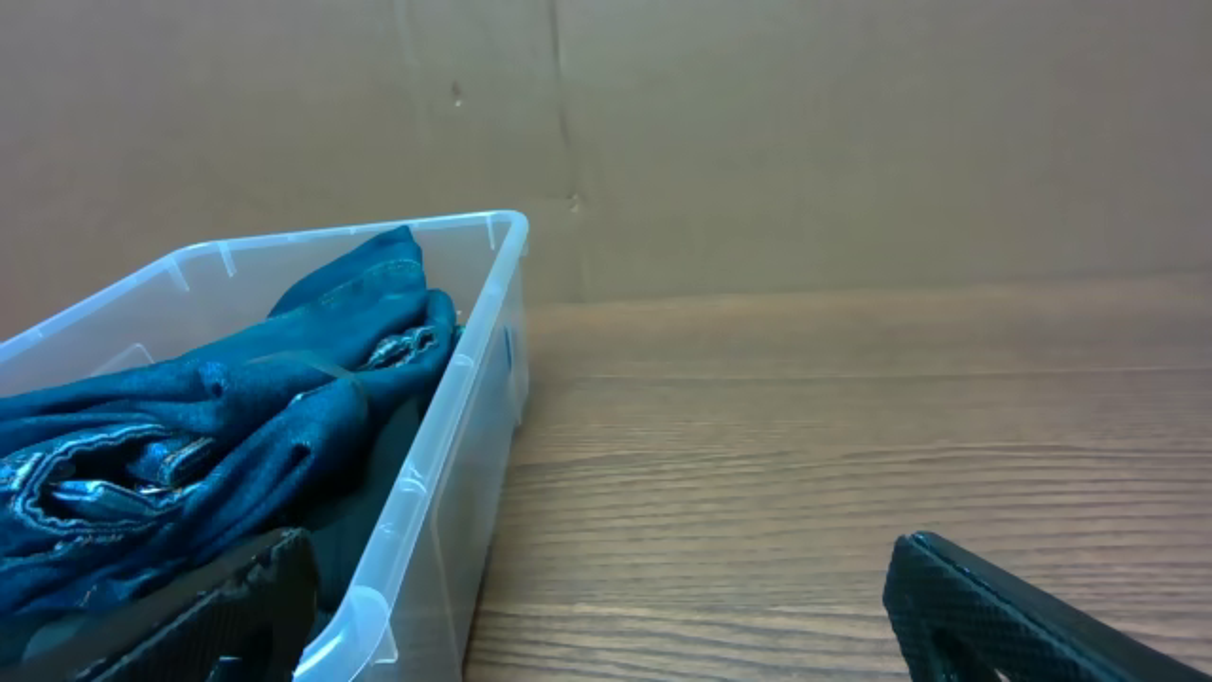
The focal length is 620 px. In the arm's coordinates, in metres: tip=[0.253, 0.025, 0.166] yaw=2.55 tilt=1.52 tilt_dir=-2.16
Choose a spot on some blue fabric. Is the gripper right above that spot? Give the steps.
Blue fabric: at (161, 453)
Where the gripper would land: below the picture
Offset right in the picture ≈ -0.165 m
Offset up in the picture ≈ 0.107 m
Picture right, in the arm's axes = (cos(yaw), sin(yaw)) = (cos(2.55), sin(2.55)) = (-0.830, 0.558)
Picture up, in the arm's axes = (-sin(yaw), cos(yaw)) = (-0.558, -0.830)
Move = offset right × picture right + offset up × picture up = -0.165 × (-0.830, 0.558) + 0.107 × (-0.558, -0.830) = (0.077, -0.181) m
Goal = tip + move = (0.253, 0.025) + (0.077, -0.181) = (0.330, -0.156) m
Length of the move = √(0.077² + (-0.181)²) = 0.197 m
Lined up (within 0.02 m)? 0.197 ≥ 0.02, so no
